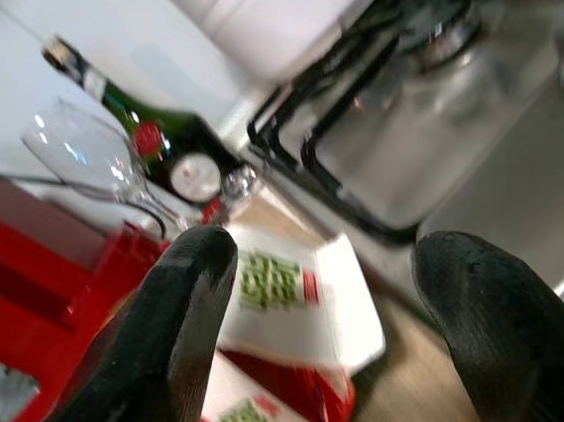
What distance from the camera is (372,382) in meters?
0.14

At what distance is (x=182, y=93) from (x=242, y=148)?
0.350ft

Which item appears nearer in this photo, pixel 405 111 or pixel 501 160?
pixel 501 160

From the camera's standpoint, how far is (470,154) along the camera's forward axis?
16.3cm

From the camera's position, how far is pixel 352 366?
14.2cm

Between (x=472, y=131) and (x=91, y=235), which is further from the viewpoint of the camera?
(x=91, y=235)

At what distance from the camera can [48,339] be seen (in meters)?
0.36

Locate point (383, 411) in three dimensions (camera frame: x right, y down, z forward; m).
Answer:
(0.033, 0.066, 0.130)

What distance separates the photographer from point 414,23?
23.3cm

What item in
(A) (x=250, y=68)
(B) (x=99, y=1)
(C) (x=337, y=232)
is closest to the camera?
(C) (x=337, y=232)

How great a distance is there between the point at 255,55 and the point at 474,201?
270mm

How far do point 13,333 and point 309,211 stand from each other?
0.950 ft

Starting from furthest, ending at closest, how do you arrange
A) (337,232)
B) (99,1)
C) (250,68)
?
(99,1), (250,68), (337,232)

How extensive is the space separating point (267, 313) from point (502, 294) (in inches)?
3.74

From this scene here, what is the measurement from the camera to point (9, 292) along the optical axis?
35.7 cm

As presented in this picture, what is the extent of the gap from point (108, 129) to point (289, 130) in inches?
7.75

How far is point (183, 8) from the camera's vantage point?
14.37 inches

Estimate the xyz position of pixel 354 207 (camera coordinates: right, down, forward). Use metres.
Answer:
(0.039, -0.002, 0.217)

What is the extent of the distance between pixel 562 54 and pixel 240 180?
0.34 metres

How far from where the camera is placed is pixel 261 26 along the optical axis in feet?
1.08

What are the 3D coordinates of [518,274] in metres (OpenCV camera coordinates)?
(0.043, 0.012, 0.071)

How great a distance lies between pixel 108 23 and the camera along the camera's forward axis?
1.614 feet
